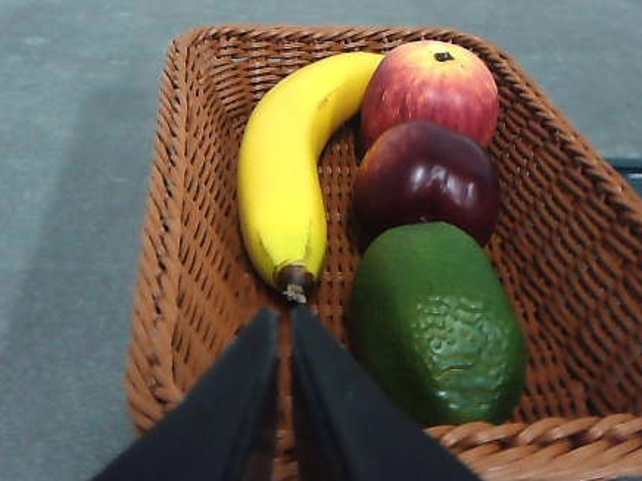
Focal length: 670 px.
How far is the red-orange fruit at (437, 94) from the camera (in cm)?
33.2
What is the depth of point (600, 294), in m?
0.26
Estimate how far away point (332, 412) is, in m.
0.09
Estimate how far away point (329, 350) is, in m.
0.10
